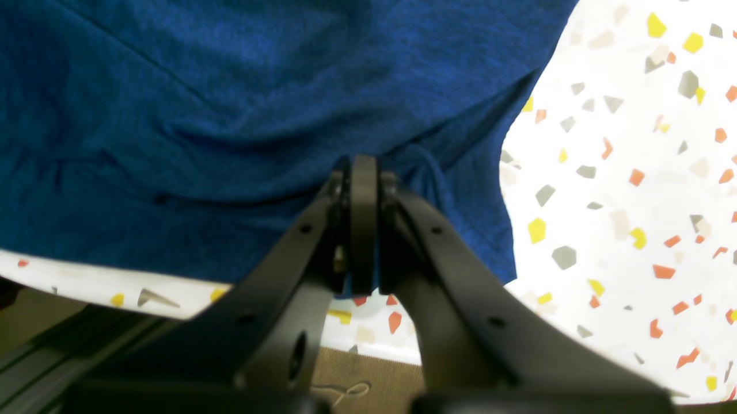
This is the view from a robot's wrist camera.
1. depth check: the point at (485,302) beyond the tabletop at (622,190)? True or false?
false
